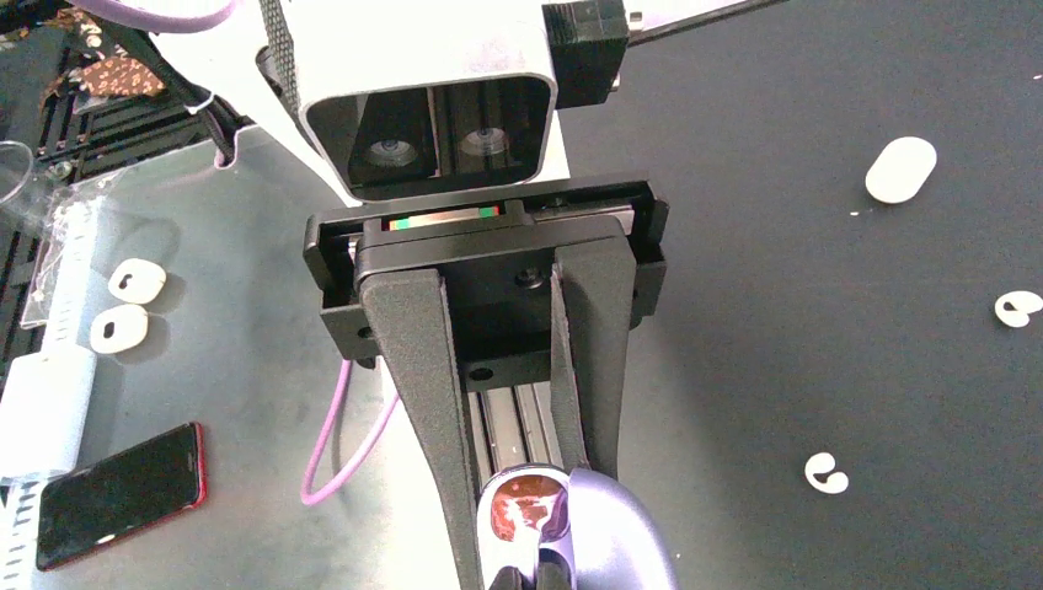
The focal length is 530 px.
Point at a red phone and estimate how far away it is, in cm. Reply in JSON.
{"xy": [143, 484], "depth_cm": 46.4}
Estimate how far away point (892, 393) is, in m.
0.395
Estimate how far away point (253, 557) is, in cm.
42.8
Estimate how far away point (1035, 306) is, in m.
0.397
